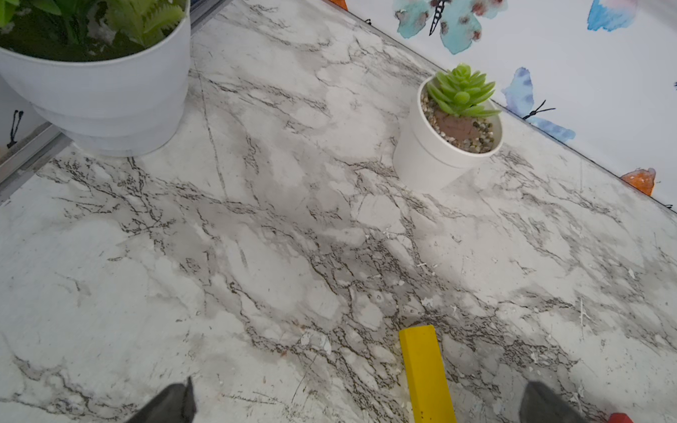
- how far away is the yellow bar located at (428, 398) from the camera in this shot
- Close to 26.9 centimeters.
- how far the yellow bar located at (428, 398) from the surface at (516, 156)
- About 31.7 centimeters.
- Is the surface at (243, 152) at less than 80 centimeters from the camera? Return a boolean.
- True
